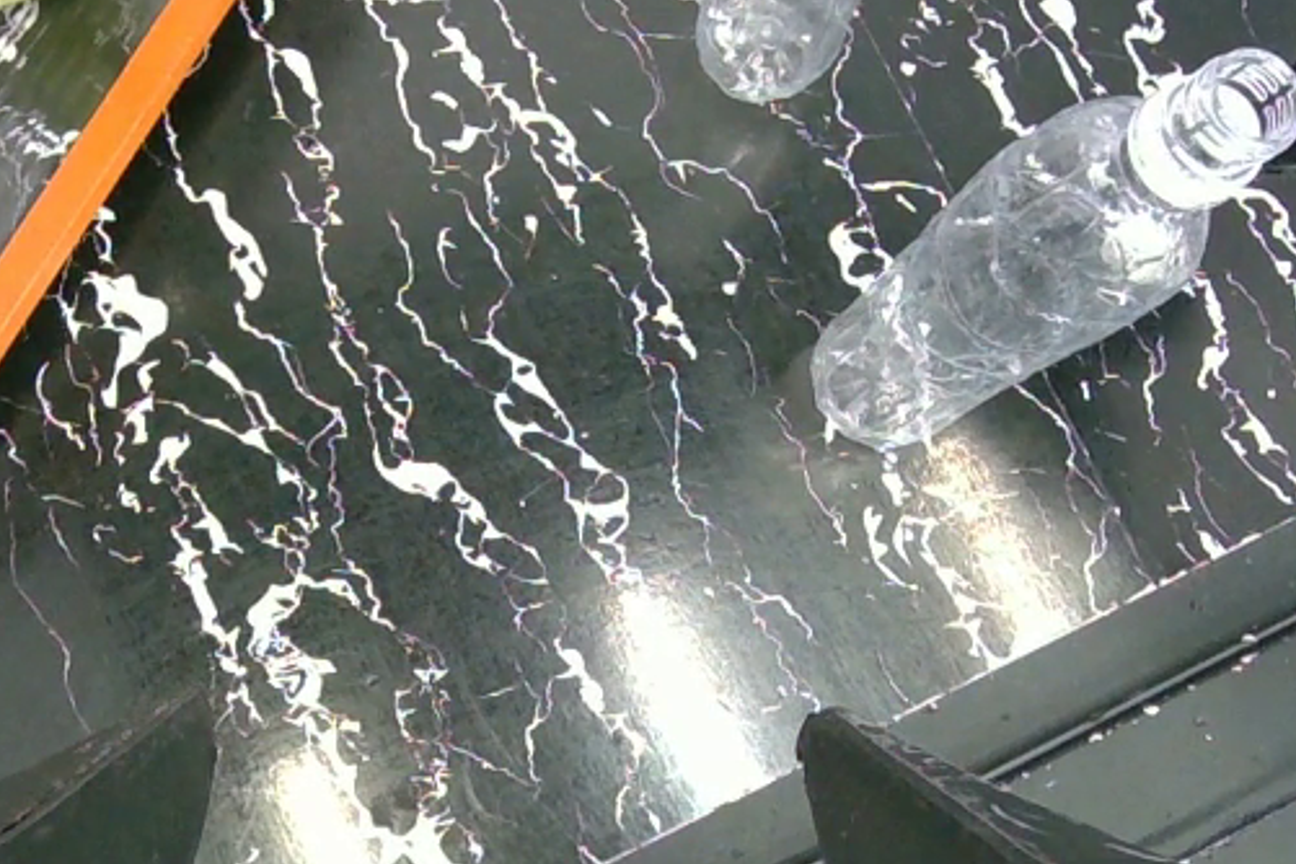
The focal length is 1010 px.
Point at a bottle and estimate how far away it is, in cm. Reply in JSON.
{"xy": [1077, 231], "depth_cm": 26.8}
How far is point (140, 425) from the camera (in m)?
0.417
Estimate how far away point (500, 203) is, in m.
0.437
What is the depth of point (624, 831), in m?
0.410
